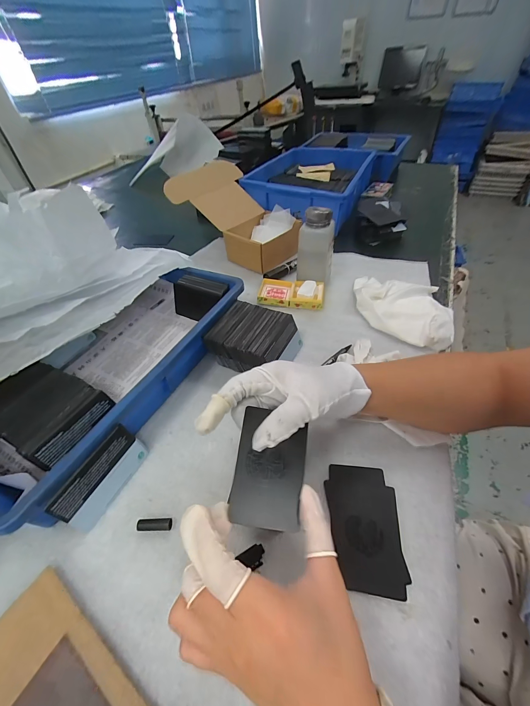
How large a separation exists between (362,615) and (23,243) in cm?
47.1

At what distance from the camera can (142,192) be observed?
0.924m

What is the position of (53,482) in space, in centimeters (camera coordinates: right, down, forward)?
(-18.0, 11.0, 24.4)

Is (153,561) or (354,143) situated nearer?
(153,561)

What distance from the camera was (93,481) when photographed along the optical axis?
10.58 inches

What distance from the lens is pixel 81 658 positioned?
0.207m

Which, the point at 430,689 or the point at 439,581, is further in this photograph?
the point at 439,581

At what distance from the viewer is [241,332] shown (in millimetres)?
368

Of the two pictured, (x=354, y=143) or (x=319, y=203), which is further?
(x=354, y=143)

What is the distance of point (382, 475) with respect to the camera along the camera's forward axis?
0.287 m

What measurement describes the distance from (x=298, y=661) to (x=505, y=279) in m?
2.284

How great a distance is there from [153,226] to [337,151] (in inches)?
21.29

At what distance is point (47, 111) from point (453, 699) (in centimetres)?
237.4

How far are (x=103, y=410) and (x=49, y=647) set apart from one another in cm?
18.8

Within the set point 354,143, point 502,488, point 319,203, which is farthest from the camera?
point 502,488

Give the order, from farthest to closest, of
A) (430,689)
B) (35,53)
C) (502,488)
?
(35,53) > (502,488) > (430,689)

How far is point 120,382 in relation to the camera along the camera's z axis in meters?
0.382

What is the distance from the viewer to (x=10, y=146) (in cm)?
136.0

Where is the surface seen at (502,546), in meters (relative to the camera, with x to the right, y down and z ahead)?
(0.310, 0.253, 0.375)

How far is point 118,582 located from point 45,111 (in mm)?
2197

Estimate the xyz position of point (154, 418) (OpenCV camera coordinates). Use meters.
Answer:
(-0.134, 0.079, 0.349)

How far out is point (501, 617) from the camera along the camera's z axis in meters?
0.317

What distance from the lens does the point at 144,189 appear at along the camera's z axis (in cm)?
94.8
